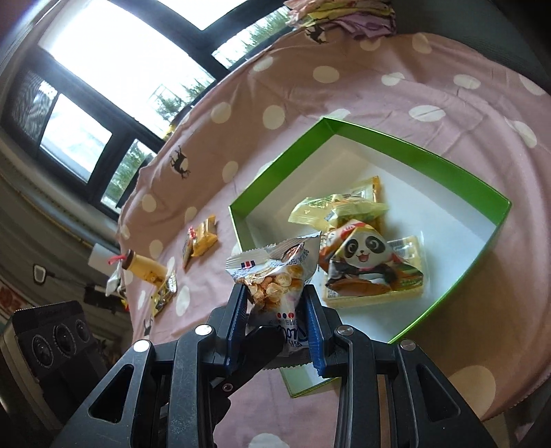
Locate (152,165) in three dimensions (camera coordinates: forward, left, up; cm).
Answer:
(64.7, 43.7, 25.3)

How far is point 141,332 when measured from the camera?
1.648ft

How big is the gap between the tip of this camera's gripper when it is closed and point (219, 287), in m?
0.256

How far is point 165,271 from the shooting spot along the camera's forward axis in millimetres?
576

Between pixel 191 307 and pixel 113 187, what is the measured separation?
1.364 m

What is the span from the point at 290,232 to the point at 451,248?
0.214 m

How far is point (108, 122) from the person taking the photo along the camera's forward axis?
33.72 inches

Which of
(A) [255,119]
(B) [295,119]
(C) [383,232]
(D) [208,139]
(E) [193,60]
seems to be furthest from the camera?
(E) [193,60]

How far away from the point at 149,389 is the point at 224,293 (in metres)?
0.301

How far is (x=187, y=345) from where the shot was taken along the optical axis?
67 mm

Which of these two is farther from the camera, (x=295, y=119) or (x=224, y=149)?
(x=224, y=149)

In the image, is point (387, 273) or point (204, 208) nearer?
point (387, 273)

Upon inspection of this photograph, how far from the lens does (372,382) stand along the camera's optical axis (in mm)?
49

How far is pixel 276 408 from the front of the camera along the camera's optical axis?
0.581 ft

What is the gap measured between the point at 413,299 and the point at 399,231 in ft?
0.249

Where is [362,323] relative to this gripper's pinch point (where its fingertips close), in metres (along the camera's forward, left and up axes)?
(0.047, -0.082, -0.046)

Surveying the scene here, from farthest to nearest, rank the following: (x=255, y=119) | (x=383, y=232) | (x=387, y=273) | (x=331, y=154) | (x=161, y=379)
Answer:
(x=255, y=119) > (x=331, y=154) > (x=383, y=232) > (x=387, y=273) > (x=161, y=379)

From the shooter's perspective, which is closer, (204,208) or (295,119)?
(295,119)

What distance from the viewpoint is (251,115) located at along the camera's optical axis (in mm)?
524

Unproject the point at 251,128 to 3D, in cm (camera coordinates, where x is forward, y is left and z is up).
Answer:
(53.7, 6.3, 30.1)

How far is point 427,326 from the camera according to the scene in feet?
0.440

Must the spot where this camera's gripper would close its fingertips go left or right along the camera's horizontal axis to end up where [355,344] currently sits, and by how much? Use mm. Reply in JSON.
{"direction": "right", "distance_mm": 30}

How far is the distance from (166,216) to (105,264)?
824mm

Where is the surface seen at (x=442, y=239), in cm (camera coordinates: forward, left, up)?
(15.8, -16.2, -0.3)

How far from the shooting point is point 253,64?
477 mm

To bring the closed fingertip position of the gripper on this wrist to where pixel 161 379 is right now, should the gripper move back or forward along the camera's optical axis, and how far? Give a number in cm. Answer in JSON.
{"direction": "back", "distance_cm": 6.8}

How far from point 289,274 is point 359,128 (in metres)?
0.202
